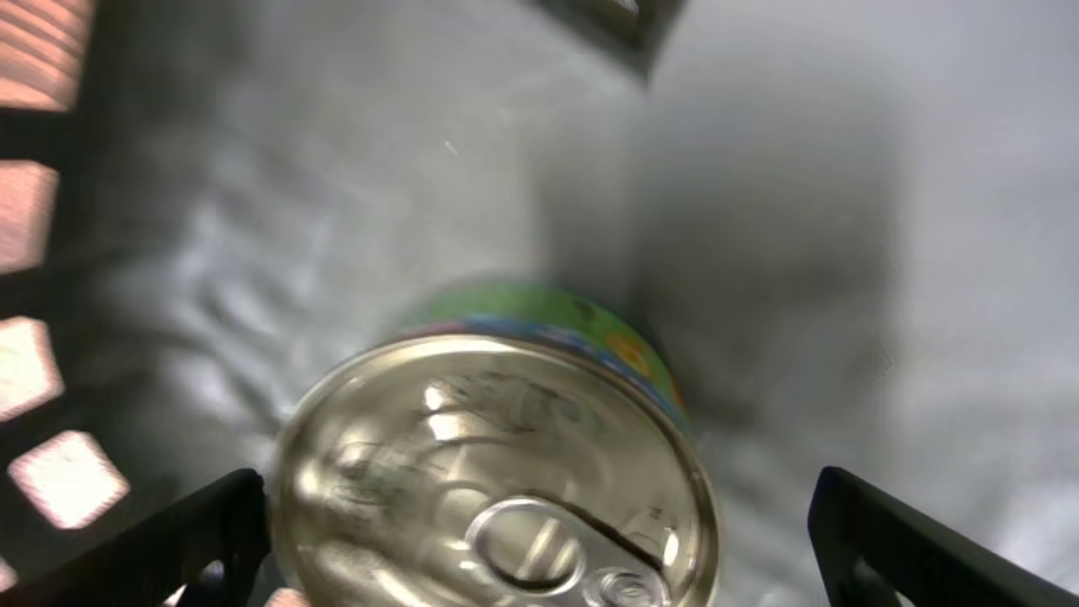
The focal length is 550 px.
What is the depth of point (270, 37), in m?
0.09
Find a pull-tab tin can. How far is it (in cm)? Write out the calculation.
Pixel: (489, 483)
Opposite edges: (280, 444), (688, 444)
Apparent size = 688 - 280 = 408 px
Actual size ~ 6.2 cm
Distance from the camera = focal length * actual size / apparent size = 550 * 6.2 / 408 = 8.4 cm
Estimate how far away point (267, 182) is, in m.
0.10
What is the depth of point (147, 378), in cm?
11.4
